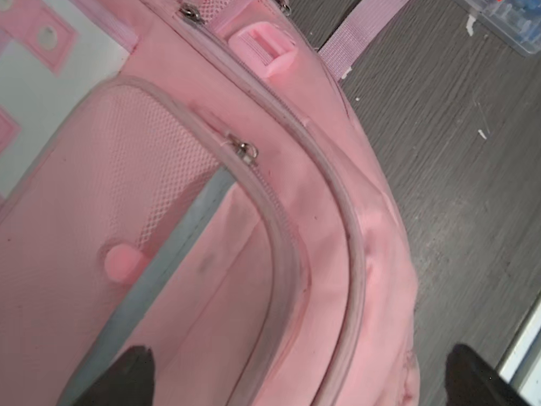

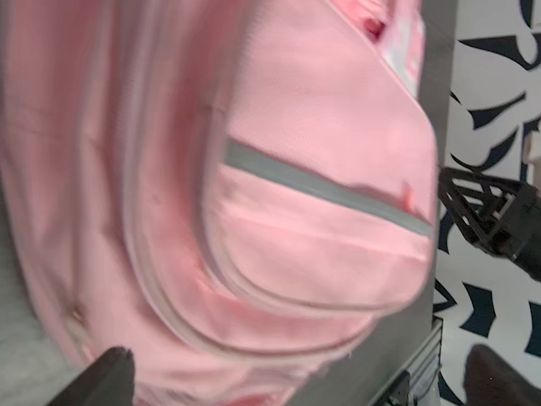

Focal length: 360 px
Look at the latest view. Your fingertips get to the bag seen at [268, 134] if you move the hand 0.8 cm to the left, 2.9 cm up and 8.4 cm forward.
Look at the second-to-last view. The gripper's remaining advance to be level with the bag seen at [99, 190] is 8.6 cm.
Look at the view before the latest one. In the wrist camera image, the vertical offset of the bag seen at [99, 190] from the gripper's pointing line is 0.2 cm up.
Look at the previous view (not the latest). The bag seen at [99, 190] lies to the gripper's left.
